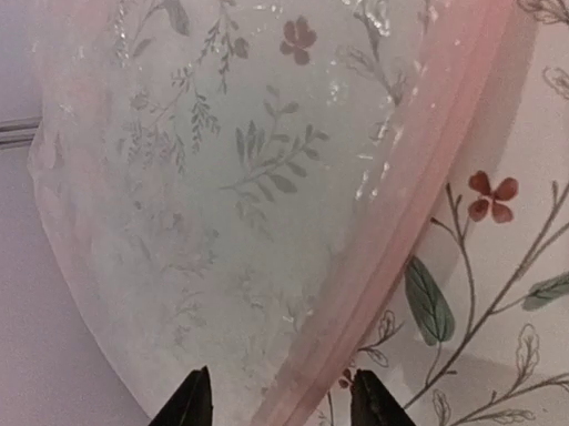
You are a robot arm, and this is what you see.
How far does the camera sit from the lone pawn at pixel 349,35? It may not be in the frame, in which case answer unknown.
unknown

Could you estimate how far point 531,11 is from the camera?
65 mm

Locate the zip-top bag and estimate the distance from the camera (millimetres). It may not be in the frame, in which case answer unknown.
229,155, 160 mm

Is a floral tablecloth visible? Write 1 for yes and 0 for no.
1

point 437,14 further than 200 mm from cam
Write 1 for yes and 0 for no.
0

